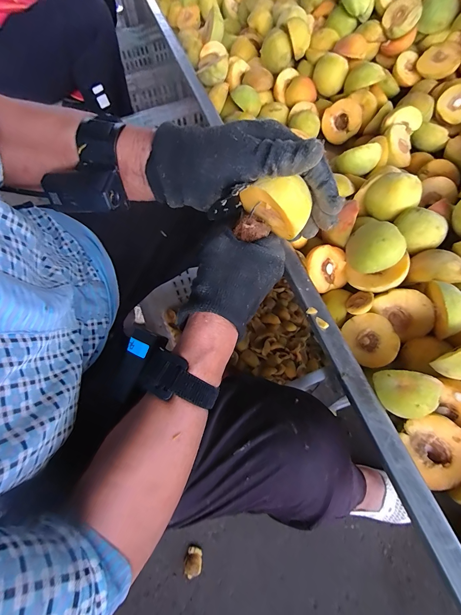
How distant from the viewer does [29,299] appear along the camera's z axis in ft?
0.742

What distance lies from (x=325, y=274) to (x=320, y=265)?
0.54 inches

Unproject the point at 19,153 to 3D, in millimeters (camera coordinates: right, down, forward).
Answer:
(-184, -134, 256)

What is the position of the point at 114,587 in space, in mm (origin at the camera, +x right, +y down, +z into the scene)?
(-76, 184, 193)

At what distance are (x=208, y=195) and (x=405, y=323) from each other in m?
0.256

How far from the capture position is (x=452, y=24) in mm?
502

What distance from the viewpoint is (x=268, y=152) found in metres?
0.231

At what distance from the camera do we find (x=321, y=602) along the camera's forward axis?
548 millimetres

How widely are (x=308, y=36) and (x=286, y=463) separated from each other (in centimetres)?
68.4

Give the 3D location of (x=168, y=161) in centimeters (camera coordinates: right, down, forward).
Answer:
(-5.2, -12.3, 24.7)

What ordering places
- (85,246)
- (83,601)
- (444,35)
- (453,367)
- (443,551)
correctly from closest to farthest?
(83,601) → (443,551) → (453,367) → (85,246) → (444,35)

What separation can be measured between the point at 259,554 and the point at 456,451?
1.666ft

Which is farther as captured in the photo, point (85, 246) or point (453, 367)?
point (85, 246)

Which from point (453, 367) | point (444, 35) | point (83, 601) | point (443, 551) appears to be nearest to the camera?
point (83, 601)

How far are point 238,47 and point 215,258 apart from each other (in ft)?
1.887

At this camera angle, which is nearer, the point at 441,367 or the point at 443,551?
the point at 443,551

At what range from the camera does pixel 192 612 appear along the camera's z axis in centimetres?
55.1

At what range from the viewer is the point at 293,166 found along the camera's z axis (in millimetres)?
233

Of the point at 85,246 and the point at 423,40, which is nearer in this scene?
the point at 85,246

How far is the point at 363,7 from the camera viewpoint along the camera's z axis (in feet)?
1.713

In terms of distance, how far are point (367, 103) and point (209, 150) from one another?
415 millimetres

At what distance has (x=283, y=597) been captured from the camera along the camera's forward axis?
555 mm

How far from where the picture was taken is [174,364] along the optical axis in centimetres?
24.4
